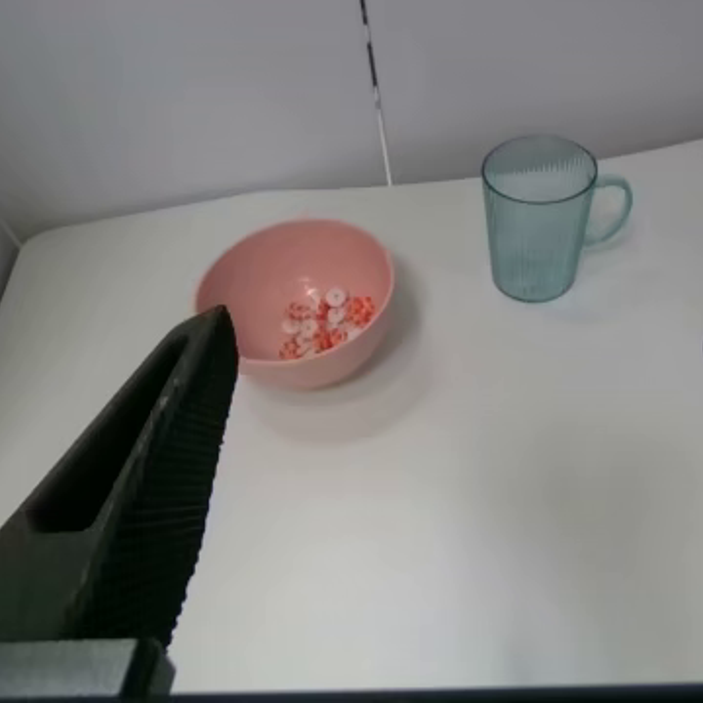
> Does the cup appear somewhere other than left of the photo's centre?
yes
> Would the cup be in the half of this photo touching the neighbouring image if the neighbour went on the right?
yes
